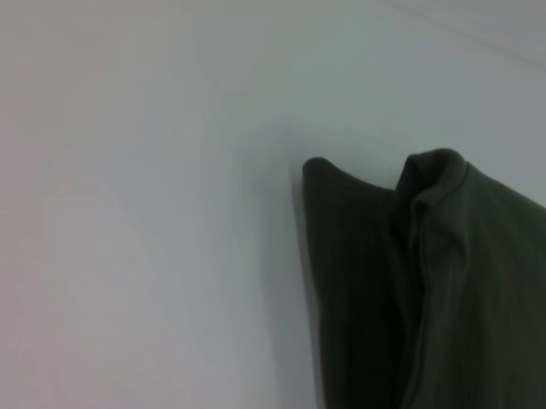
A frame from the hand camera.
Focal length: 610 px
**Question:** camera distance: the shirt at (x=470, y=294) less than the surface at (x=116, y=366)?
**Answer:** no

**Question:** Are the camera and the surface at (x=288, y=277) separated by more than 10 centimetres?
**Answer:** yes

